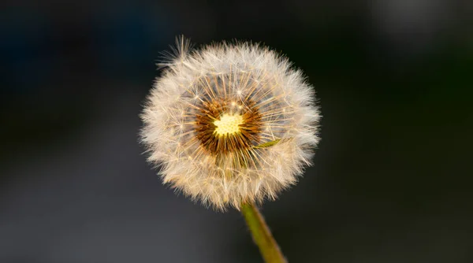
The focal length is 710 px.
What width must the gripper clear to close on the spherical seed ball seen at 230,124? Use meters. 0.045 m
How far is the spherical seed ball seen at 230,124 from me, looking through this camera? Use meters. 0.173 m
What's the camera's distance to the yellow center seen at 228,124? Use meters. 0.173 m
